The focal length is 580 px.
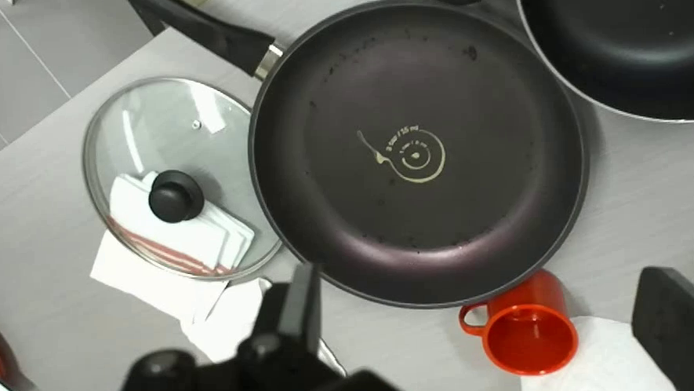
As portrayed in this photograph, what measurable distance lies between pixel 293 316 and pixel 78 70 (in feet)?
4.463

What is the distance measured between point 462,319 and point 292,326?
1.664 ft

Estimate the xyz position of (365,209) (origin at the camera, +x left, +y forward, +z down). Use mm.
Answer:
(-20, 612, 15)

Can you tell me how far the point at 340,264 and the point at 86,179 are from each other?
1.007 ft

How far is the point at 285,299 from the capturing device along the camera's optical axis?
0.449 feet

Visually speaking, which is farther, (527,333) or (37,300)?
(37,300)

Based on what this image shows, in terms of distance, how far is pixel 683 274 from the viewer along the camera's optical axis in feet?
1.865

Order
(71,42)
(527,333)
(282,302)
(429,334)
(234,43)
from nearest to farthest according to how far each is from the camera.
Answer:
(282,302)
(234,43)
(527,333)
(429,334)
(71,42)

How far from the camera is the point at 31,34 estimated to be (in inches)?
48.88

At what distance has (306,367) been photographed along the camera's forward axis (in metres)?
0.107

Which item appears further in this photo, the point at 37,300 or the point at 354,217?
the point at 37,300

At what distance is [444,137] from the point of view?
55.9 cm

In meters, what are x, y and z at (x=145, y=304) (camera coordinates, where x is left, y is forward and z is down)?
(0.262, 0.755, 0.142)

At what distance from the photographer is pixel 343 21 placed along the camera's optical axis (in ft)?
1.618

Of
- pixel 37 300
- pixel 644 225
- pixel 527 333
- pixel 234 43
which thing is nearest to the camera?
pixel 234 43

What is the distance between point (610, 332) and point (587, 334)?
0.023 meters

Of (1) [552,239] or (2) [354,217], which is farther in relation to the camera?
(2) [354,217]

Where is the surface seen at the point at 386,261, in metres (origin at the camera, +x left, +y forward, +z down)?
(-0.044, 0.623, 0.072)

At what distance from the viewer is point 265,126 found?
56.0cm

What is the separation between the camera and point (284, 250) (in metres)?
0.665

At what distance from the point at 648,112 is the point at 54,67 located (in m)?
1.216

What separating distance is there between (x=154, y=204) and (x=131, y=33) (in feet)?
3.424

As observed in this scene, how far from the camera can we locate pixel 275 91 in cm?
54.1
